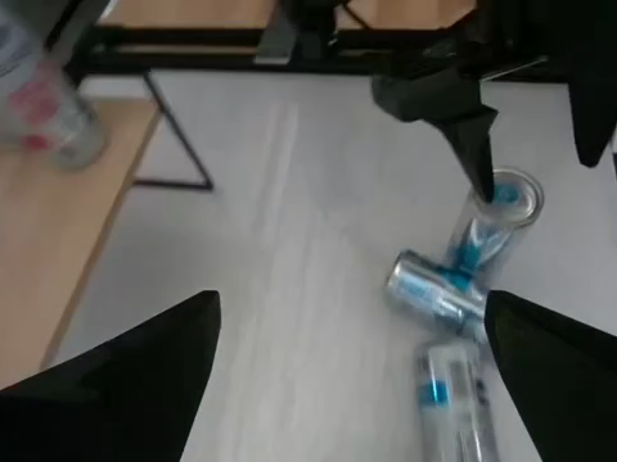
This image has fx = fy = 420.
Estimate the left/right move needed to align the gripper with the cans located at (436,293). Use mm.
Roughly 100 millimetres to the right for the cans located at (436,293).

how much further does the gripper need to advance to be level with the cans located at (436,293)
Use mm.
231 millimetres ahead.

